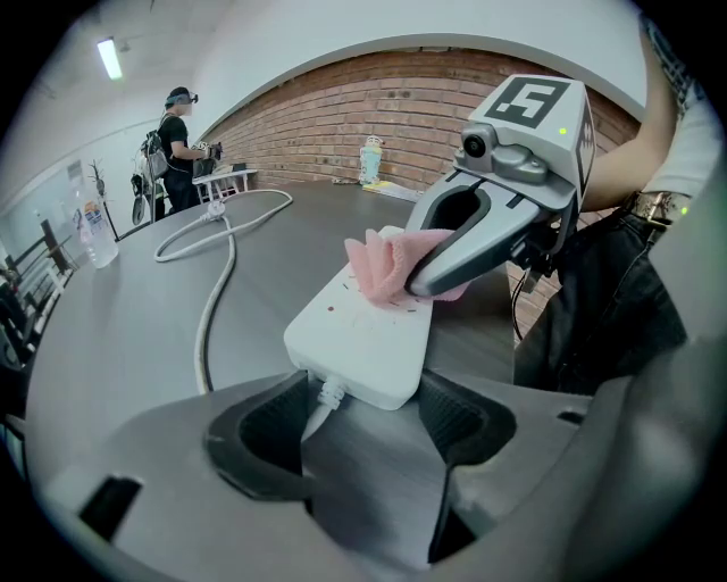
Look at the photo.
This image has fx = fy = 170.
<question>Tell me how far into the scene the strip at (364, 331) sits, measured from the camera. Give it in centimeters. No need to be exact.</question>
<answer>10 centimeters</answer>
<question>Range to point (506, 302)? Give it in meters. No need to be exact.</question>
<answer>0.19 meters</answer>
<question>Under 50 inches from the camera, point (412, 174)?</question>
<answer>yes</answer>
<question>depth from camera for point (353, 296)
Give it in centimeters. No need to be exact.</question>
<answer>13 centimeters</answer>
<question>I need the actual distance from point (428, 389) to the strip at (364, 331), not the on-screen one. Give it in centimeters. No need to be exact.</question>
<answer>5 centimeters</answer>
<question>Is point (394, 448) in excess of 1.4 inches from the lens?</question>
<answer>yes</answer>
